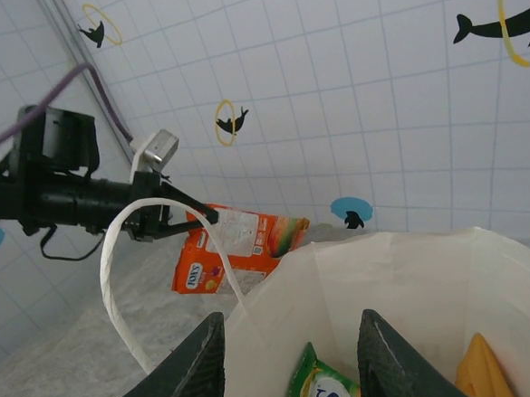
Operator: You're trying to reach the green packet at pixel (327, 391). Move left or right?
[A] right [B] left
Robot: A
Operator: What advance is still needed to bring the fingertips level with the green packet at pixel (327, 391)?
[A] 6.0cm [B] 11.6cm
Robot: B
Operator: In its own camera frame, must the tool tip rise or drop to point straight at the green packet at pixel (327, 391)?
[A] down [B] up
Robot: A
